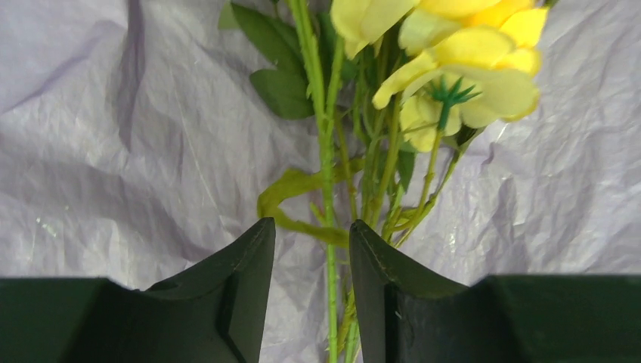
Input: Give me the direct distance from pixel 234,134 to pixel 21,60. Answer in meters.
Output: about 0.092 m
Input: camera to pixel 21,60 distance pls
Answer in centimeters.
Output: about 13.3 cm
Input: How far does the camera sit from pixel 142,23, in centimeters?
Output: about 15.4 cm
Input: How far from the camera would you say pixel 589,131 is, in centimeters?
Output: about 18.7 cm
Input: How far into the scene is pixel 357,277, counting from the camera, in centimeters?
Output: about 11.7 cm
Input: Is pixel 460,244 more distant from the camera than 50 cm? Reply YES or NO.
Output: NO
